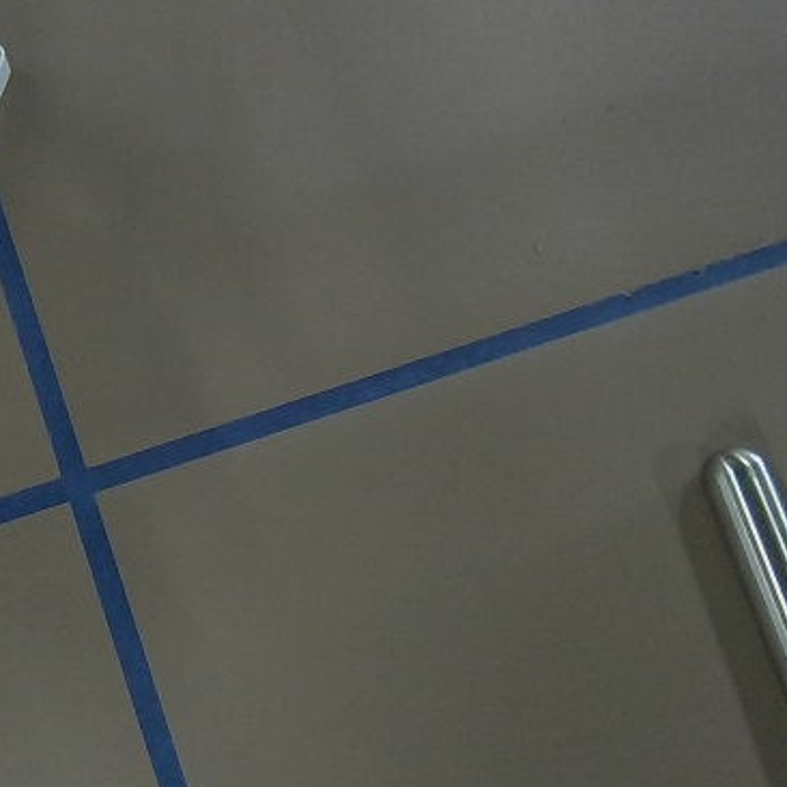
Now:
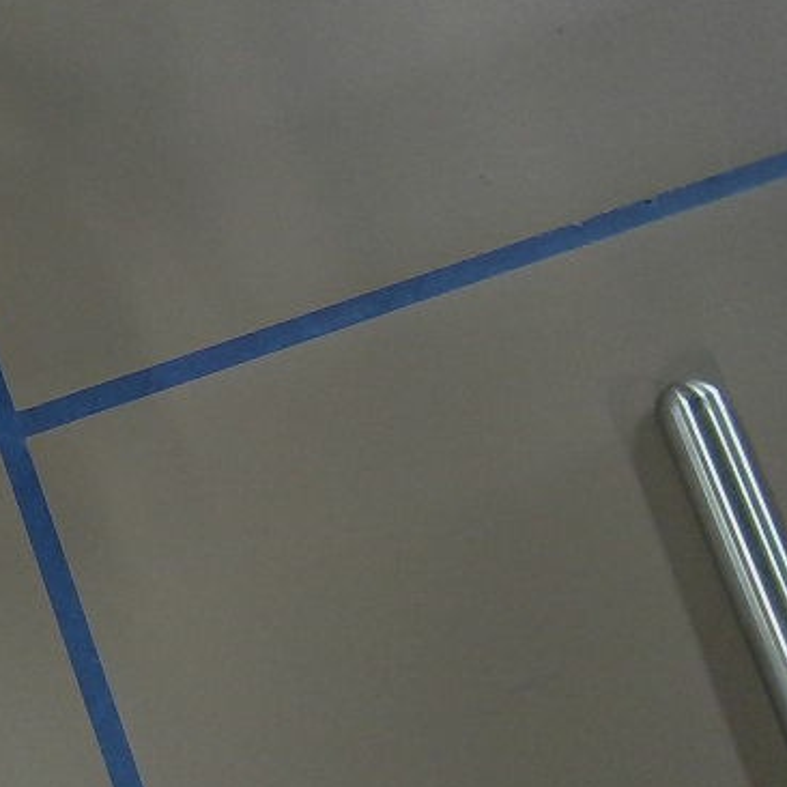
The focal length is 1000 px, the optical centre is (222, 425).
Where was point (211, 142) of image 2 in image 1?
[274, 214]
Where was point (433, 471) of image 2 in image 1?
[483, 532]
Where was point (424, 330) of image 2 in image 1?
[476, 395]
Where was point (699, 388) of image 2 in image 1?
[745, 457]
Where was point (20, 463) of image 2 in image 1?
[89, 517]
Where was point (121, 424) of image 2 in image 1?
[185, 481]
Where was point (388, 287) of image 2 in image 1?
[441, 353]
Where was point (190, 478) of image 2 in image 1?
[250, 534]
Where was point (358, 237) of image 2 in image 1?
[413, 305]
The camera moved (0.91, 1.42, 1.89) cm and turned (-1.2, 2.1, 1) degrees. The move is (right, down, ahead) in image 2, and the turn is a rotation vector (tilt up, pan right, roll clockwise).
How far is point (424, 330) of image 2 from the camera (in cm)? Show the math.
In image 1: (476, 395)
Lens distortion: small
Corrected for the turn = (476, 395) rotated by (1.2, -2.1, -1) degrees = (437, 370)
Disparity in y = 370 - 330 = 40 px
Pixels from centre = 370 - 425 = -55 px
Depth = (focal length · move down - pixels from centre · move ahead) / disparity = (1000 · 1.42 - (-55) · 1.89) / 40 = (1420 - (-103.95)) / 40 = 1523.95 / 40 = 38.1 cm
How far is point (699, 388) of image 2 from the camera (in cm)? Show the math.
In image 1: (745, 457)
Lens distortion: small
Corrected for the turn = (745, 457) rotated by (1.2, -2.1, -1) degrees = (699, 427)
Disparity in y = 427 - 388 = 39 px
Pixels from centre = 427 - 425 = 2 px
Depth = (focal length · move down - pixels from centre · move ahead) / disparity = (1000 · 1.42 - 2 · 1.89) / 39 = (1420 - 3.78) / 39 = 1416.22 / 39 = 36.3 cm
